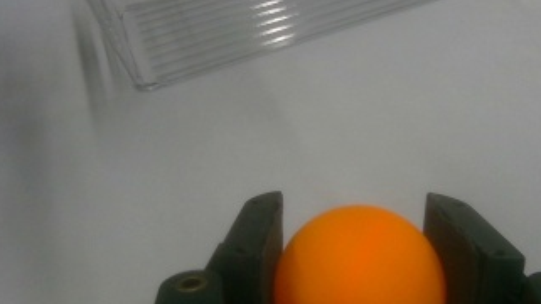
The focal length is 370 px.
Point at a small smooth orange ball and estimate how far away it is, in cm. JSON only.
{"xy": [361, 291], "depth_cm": 6.2}
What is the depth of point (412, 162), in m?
0.168
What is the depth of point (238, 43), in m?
0.222
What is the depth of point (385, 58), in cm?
21.0
